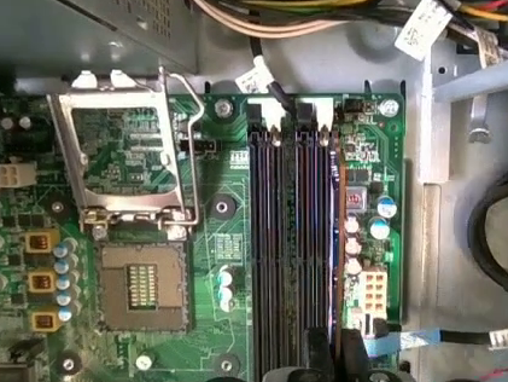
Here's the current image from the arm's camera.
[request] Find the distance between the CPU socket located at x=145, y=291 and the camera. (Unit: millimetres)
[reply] approximately 218 millimetres
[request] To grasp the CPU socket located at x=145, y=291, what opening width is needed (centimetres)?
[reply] approximately 4.0 centimetres
